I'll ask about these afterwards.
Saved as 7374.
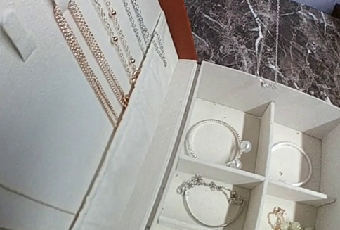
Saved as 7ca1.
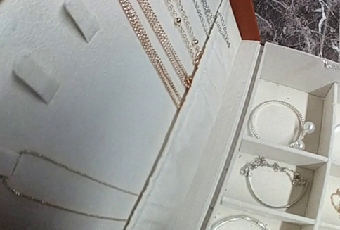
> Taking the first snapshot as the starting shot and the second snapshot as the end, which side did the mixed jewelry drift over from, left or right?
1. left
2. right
1.
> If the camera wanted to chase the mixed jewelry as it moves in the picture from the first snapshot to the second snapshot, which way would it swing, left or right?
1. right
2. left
1.
